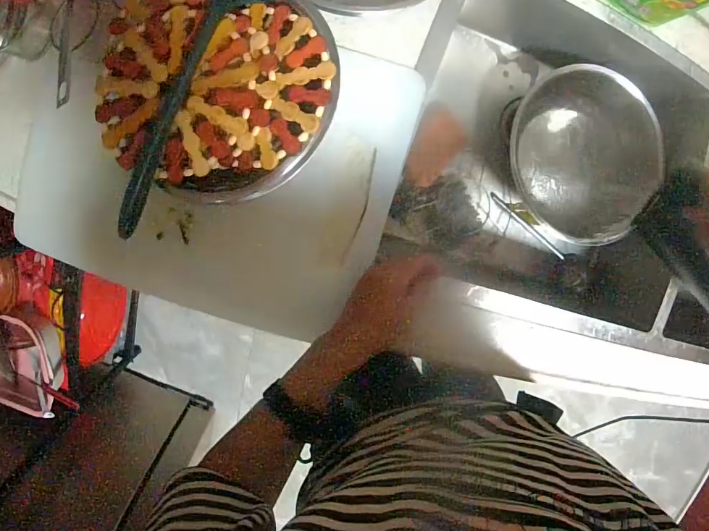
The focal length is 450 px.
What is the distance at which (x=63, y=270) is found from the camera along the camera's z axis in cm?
83.5

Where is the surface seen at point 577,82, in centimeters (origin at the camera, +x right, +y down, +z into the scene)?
(33.3, -28.2, 57.6)

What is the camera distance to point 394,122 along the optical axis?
45.9cm

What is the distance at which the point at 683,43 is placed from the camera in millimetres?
428

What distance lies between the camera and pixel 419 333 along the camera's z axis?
466mm

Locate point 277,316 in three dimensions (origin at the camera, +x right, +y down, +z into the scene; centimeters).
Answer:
(-8.3, 5.4, 47.0)

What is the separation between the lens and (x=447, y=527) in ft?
0.717

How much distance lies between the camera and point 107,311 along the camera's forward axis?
3.593 feet

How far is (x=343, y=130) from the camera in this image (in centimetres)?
47.1

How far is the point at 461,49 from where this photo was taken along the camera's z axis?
1.982 feet

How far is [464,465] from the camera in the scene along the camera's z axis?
0.277 meters

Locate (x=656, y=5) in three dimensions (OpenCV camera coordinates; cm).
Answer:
(34.5, -31.3, 36.9)

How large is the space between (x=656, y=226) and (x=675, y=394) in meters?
0.305
